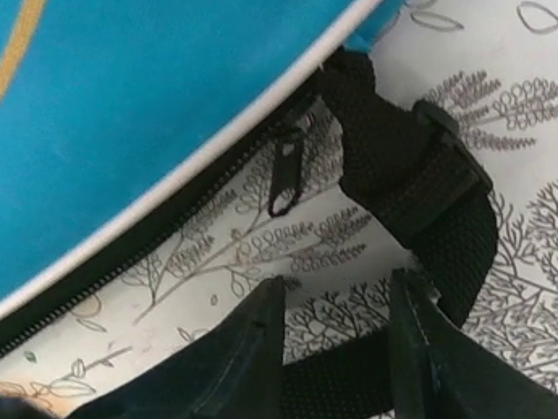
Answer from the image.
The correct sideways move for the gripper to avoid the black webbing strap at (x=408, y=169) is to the left.
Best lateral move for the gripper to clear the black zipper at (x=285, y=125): right.
